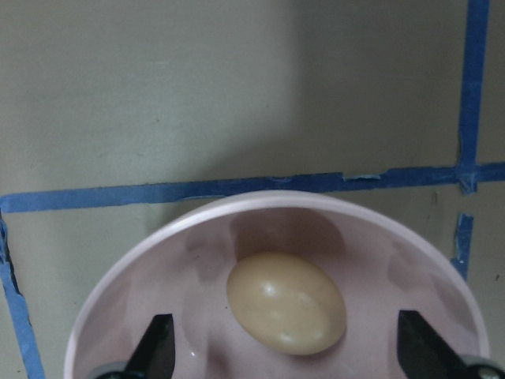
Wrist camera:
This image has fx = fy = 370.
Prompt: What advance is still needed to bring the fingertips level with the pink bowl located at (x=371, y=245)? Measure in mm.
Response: 13

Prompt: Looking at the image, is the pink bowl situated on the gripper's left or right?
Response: right

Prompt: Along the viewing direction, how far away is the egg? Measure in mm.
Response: 158

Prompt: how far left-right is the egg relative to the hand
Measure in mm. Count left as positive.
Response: -1

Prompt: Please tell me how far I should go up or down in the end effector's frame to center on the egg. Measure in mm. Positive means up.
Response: 9

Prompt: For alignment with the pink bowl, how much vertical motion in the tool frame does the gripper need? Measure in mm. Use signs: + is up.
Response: 31

